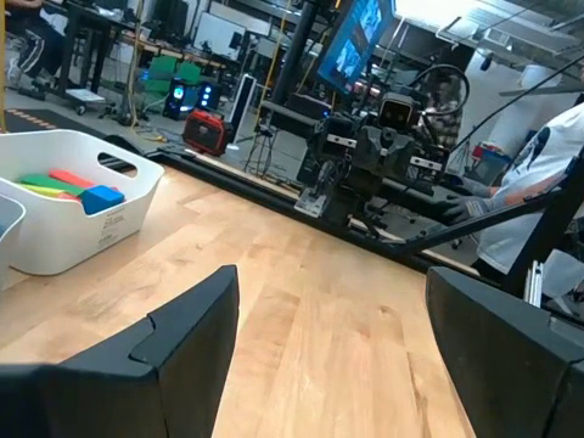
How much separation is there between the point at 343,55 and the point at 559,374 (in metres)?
1.51

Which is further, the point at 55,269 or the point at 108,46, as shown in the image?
the point at 108,46

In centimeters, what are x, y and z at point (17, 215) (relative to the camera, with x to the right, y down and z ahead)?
(-20.6, -0.2, 29.5)

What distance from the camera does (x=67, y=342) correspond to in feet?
0.96

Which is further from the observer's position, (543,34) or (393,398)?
(543,34)

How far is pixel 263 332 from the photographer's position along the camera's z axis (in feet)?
1.27

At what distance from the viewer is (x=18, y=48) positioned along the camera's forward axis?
3.51m

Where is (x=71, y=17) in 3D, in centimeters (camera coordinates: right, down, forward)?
(-195.2, -178.0, 348.0)

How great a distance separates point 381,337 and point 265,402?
191mm

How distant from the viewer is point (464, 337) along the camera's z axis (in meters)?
0.09

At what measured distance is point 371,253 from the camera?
720mm

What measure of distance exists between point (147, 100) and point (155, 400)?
446.9cm

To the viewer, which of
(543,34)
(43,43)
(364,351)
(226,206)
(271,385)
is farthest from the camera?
(543,34)

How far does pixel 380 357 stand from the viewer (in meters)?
0.42

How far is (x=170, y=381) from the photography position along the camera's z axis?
0.200 ft

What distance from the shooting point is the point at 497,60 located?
4.22m

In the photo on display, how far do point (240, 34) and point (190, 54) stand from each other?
1.786ft
